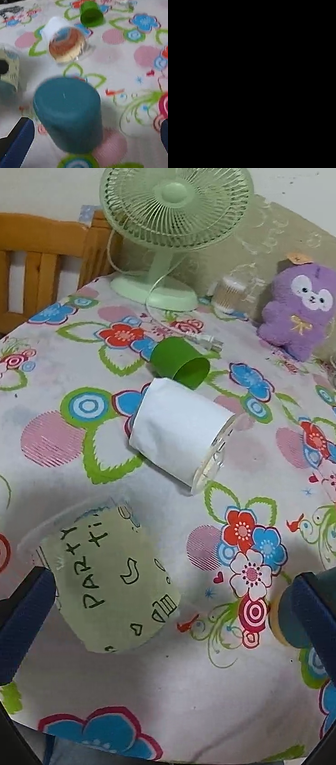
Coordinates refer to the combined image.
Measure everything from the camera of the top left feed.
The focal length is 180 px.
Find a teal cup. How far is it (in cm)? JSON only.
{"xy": [69, 114], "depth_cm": 14.5}
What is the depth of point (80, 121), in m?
0.14
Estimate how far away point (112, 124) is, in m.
0.25
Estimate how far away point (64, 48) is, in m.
0.35
